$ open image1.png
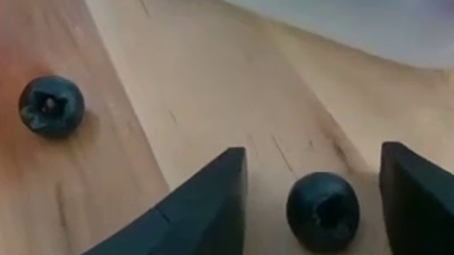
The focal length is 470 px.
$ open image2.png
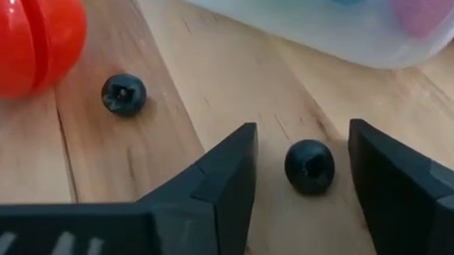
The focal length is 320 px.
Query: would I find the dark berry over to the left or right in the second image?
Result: Right.
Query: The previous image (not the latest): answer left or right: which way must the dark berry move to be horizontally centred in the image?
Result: Left.
